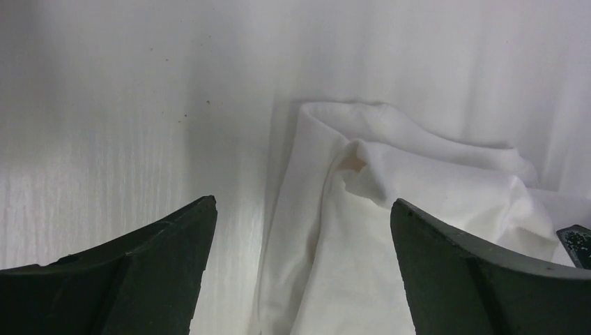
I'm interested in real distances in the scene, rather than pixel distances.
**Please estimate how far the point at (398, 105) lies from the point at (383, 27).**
Around 53 mm, point to point.

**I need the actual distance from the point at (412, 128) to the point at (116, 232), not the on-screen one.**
My estimate is 200 mm.

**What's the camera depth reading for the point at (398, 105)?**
I'd say 213 mm.

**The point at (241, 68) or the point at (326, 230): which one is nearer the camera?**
Should be the point at (241, 68).

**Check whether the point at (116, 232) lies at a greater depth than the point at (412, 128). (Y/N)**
N

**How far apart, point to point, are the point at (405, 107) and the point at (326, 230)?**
Straight line: 104 mm.

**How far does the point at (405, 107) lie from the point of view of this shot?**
About 215 mm from the camera.

